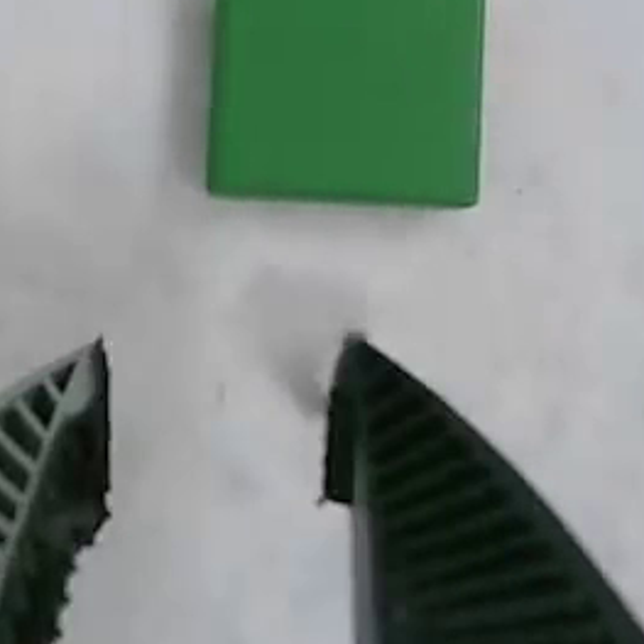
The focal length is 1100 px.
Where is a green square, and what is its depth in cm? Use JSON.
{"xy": [344, 69], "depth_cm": 14.2}
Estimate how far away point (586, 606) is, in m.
0.087
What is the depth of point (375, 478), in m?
0.107
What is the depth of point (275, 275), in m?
0.151
